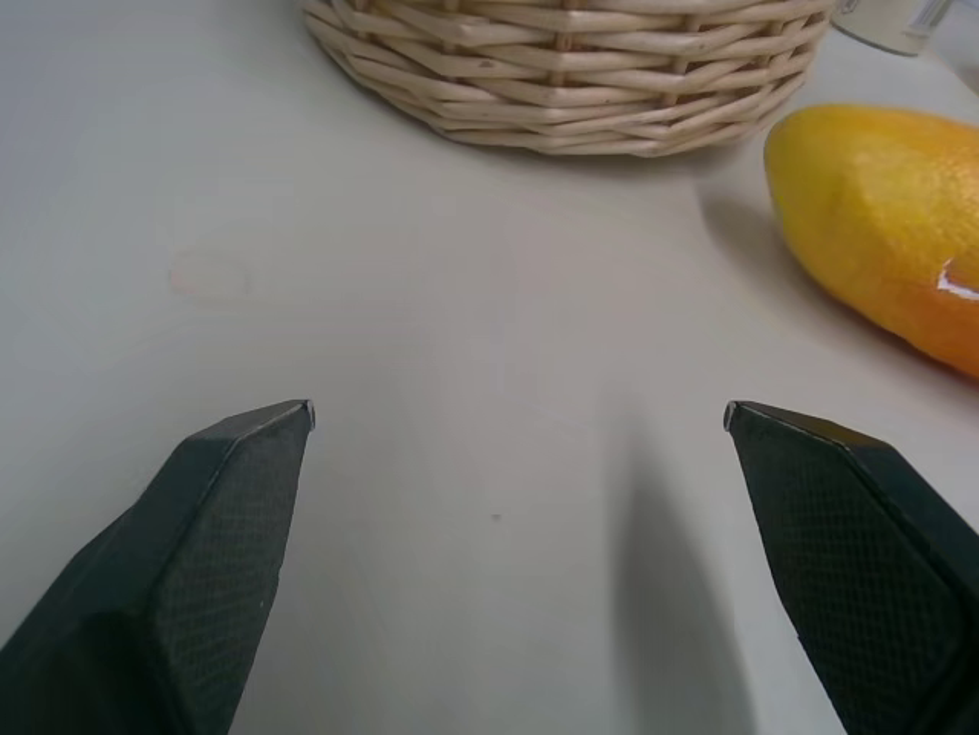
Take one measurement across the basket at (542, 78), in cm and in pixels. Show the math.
Real size ≈ 15.0 cm
Endpoints: (352, 78), (803, 78)
Size in the image = 803 − 352 = 451 px
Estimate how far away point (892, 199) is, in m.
0.146
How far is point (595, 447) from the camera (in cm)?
13.2
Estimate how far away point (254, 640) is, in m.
0.075
